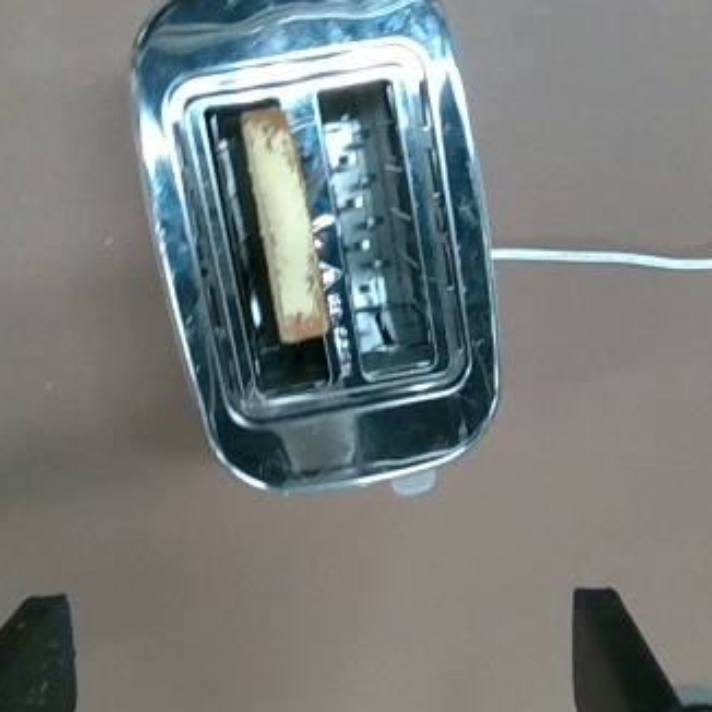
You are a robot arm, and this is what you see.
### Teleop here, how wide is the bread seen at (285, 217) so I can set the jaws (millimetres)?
Around 24 mm

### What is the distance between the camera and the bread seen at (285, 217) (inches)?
Around 15 in

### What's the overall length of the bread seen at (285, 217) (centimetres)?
Around 11 cm

